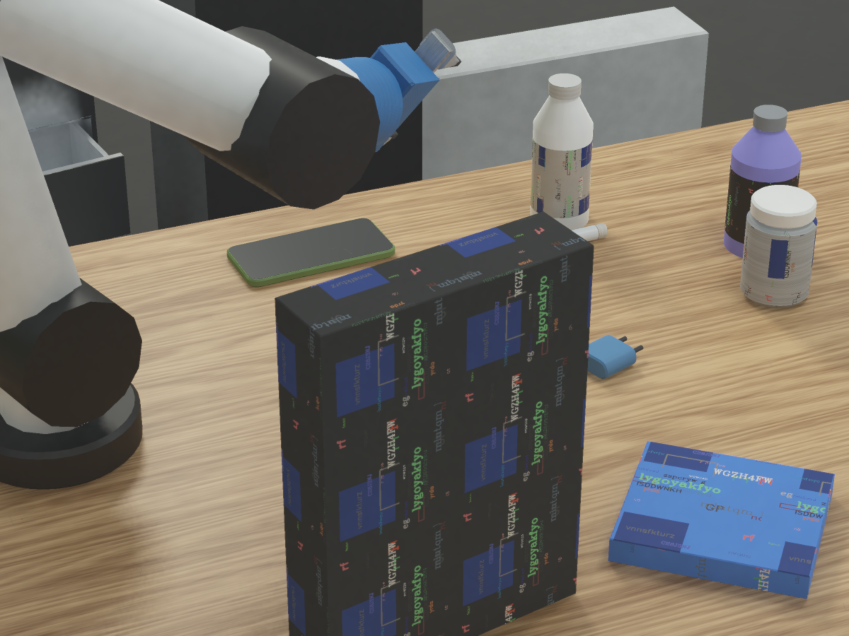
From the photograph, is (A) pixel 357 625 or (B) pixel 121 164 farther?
(B) pixel 121 164

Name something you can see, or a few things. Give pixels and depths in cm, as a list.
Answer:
- phone (310, 252): 186.3 cm

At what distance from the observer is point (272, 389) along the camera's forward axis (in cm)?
168.3

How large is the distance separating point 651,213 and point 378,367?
2.463 feet

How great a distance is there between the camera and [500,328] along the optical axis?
1.292 metres

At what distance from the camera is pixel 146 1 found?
1.427m

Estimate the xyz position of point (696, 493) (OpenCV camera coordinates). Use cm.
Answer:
(20.4, 13.2, 152.4)

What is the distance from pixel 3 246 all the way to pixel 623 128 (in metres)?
2.110

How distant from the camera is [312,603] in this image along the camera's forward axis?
4.391 feet

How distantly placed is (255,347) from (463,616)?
1.386ft

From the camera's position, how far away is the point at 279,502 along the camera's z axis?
1.550m

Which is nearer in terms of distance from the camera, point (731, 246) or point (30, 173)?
point (30, 173)

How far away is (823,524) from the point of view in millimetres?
1499

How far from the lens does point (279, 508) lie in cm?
154.3

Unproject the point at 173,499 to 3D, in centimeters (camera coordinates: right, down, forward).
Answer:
(-19.2, 13.9, 155.2)

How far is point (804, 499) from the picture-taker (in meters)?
1.518

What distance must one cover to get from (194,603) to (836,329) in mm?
642
